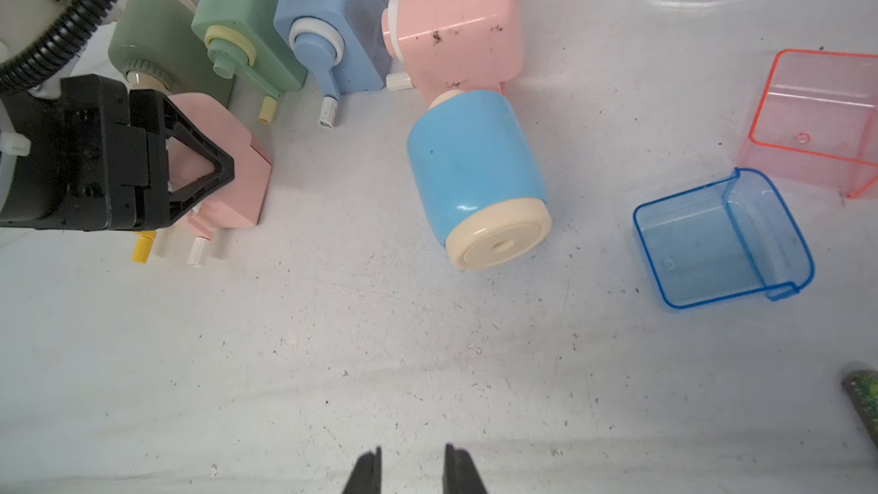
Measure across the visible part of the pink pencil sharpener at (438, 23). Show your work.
Physical size ≈ 7.7 cm
Opposite edges: (382, 29), (520, 16)
Size in the image = √((520 − 382)² + (29 − 16)²) = 139 px
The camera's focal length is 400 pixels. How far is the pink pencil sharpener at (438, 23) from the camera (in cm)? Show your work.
Distance from the camera = focal length × physical size ÷ size in the image = 400 × 7.7 ÷ 139 = 22.2 cm
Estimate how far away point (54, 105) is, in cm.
18.9
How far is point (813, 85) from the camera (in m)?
0.214
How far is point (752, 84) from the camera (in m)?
0.225
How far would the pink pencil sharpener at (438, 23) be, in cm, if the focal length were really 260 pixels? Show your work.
Distance from the camera = focal length × physical size ÷ size in the image = 260 × 7.7 ÷ 139 = 14.4 cm
